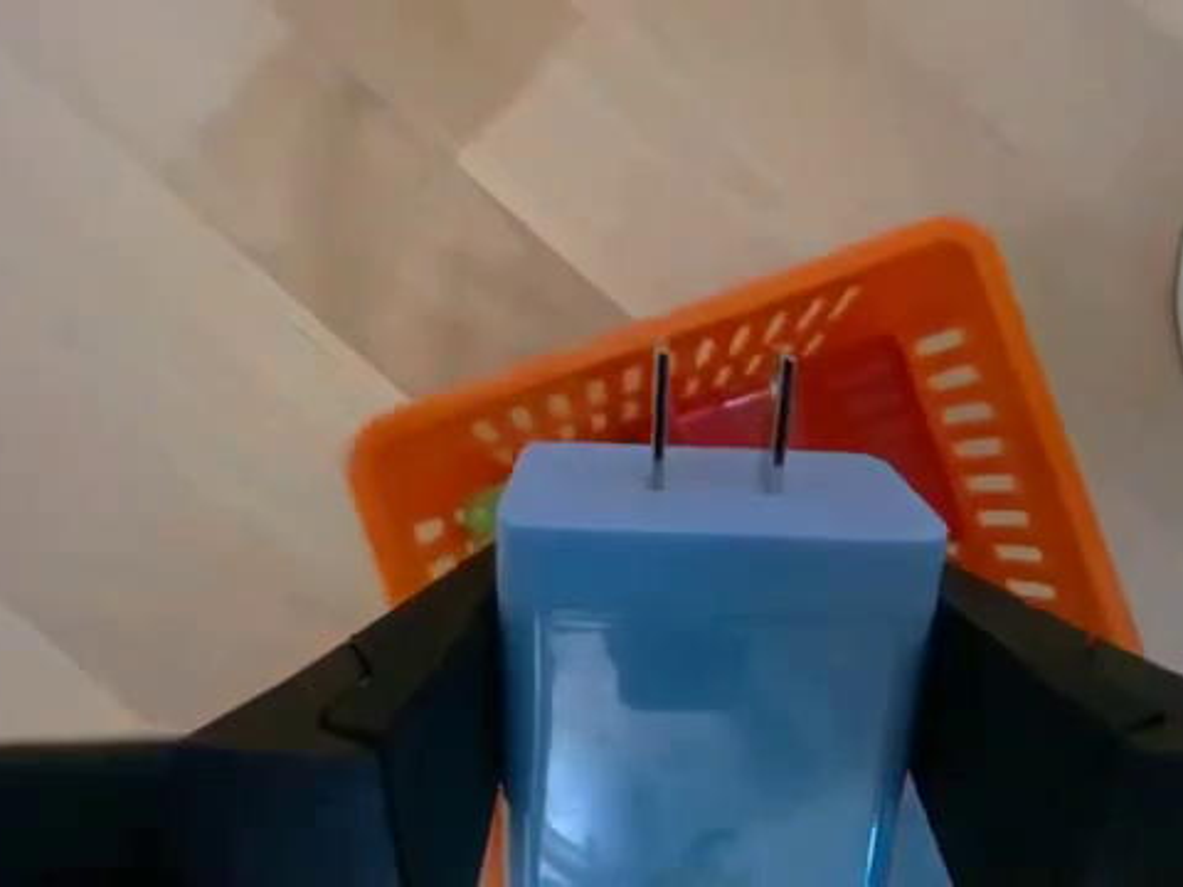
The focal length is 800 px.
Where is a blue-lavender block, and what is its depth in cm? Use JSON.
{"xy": [715, 604], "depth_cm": 7.9}
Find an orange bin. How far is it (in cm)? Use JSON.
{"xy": [895, 316], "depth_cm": 15.1}
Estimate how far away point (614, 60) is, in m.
0.189
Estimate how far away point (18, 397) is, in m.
0.178
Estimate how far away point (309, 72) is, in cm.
18.5
